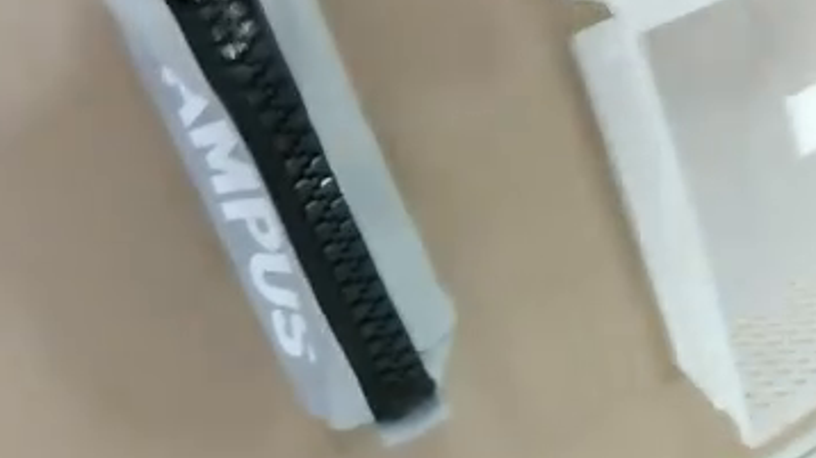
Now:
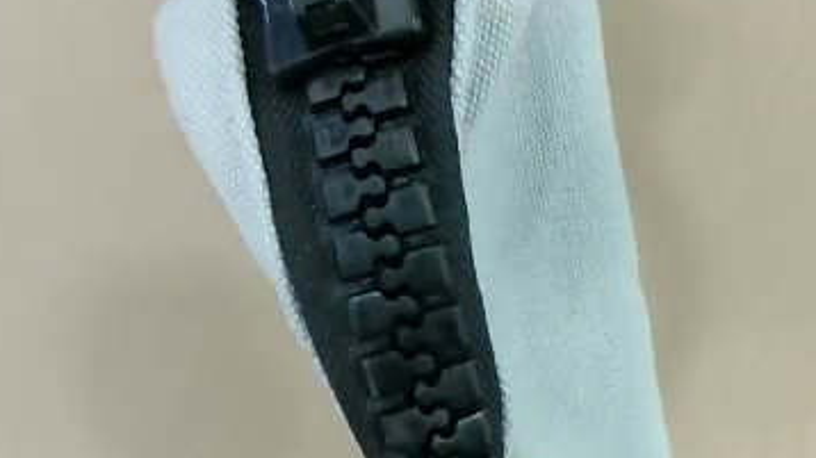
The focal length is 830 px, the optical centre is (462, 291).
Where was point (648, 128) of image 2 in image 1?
[363, 73]
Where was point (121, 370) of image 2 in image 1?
out of view
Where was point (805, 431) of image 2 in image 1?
[581, 290]
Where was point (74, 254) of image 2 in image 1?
out of view
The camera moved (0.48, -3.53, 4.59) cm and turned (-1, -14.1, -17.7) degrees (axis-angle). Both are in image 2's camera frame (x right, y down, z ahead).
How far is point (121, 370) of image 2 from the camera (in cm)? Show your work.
Match in image 1: out of view, so can't triangulate
Depth ≈ 33.1 cm
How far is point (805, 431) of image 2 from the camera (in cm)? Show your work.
Match in image 1: (581, 290)
Lens distortion: too large to triangulate
Depth ≈ 33.8 cm
